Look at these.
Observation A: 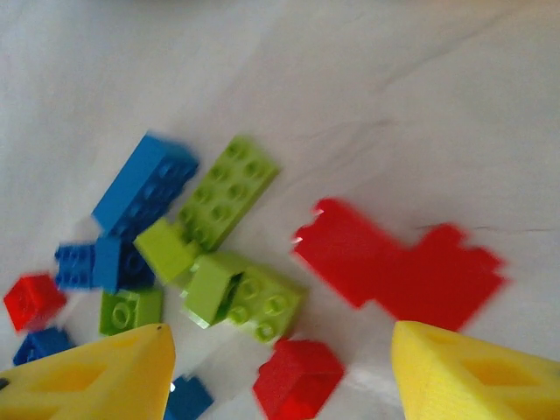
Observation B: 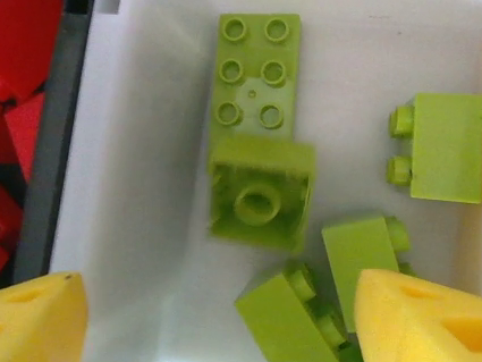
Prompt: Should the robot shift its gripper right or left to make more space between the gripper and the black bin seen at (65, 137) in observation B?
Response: right

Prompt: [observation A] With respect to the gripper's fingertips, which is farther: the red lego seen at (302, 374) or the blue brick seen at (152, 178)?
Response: blue brick

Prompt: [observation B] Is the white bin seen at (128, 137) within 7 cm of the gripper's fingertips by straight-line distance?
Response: yes

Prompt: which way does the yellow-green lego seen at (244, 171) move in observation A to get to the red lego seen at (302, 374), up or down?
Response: down

